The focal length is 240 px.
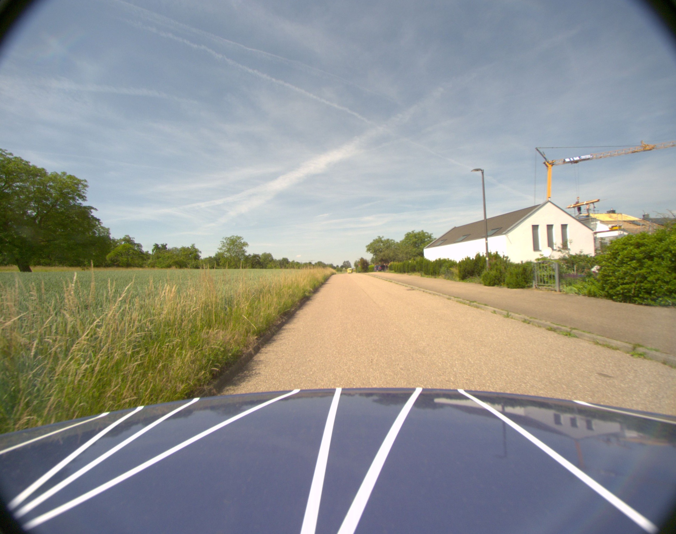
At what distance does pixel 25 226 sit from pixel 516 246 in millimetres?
53597

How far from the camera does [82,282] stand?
33.9 ft

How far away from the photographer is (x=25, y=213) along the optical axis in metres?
30.4

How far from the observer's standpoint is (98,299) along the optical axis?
5612mm

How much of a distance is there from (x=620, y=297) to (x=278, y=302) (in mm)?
9581

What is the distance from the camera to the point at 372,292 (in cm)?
1460

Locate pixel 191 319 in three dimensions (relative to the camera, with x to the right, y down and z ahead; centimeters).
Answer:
(-231, 78, 369)

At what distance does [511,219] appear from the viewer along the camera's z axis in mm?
23225

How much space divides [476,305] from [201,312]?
8.17 metres

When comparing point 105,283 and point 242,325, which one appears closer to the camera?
point 242,325

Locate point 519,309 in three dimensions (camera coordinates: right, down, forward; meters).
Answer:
(5.48, 1.22, 7.22)

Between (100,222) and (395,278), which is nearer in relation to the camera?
(395,278)

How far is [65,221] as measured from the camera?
105ft

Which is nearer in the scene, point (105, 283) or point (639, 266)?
point (639, 266)

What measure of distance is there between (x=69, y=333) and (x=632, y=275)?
11347 millimetres

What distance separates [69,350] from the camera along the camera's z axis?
2.30 meters

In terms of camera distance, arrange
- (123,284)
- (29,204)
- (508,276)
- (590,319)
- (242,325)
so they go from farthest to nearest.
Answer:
(29,204)
(508,276)
(123,284)
(590,319)
(242,325)

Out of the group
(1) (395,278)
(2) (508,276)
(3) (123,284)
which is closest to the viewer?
(3) (123,284)

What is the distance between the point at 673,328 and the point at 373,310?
678 cm

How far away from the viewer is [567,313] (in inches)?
251

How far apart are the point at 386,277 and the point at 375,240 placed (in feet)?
88.4

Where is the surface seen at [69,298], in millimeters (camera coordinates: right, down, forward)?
(-7284, 778, 6400)

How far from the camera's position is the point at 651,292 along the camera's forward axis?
5858 millimetres
